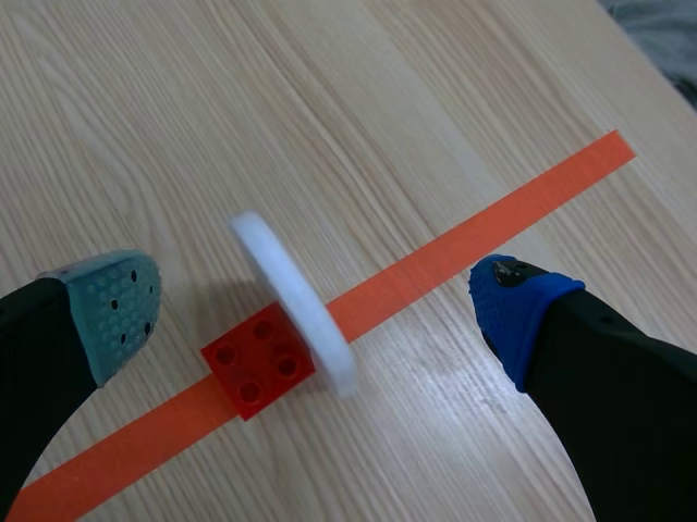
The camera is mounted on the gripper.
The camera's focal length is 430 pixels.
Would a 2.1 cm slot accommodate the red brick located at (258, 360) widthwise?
no
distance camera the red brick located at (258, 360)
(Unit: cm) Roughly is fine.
around 17 cm
